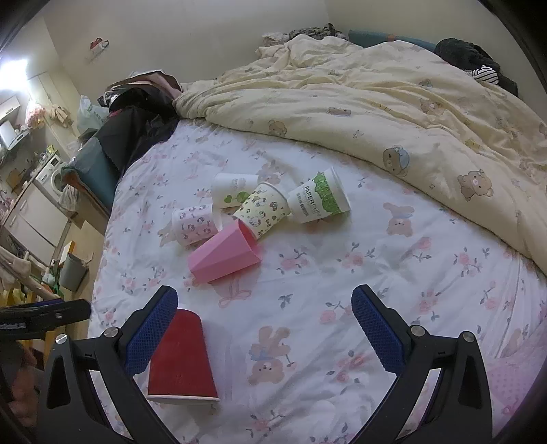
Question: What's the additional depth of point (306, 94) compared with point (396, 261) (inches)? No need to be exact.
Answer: about 9 in

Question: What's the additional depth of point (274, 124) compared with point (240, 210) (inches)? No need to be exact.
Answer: about 6 in

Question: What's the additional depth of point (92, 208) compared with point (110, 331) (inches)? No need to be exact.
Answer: about 26 in

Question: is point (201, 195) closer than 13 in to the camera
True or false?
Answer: false

